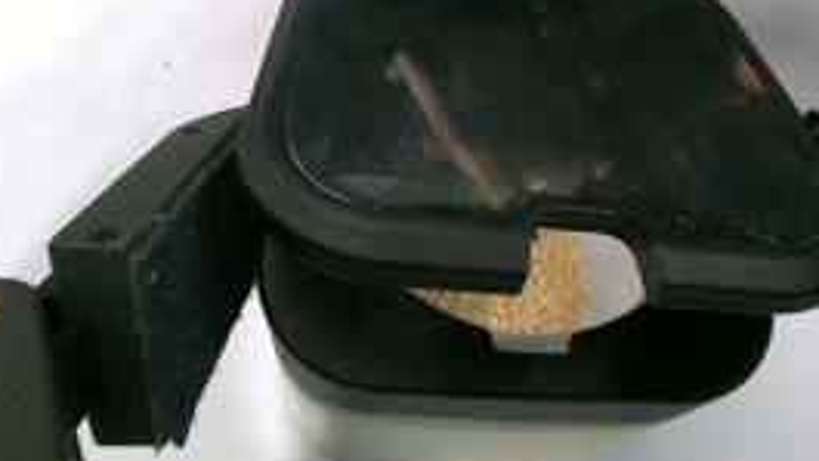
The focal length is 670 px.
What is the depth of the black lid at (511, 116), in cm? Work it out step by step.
True size ≈ 7.1 cm
Opposite edges: (254, 98), (812, 139)
Apparent size = √((812 - 254)² + (139 - 98)²) = 560 px
Depth = focal length · true size / apparent size = 670 · 7.1 / 560 = 8.5 cm
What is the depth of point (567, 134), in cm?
8.0
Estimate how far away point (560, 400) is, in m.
0.081
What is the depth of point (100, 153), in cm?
18.2
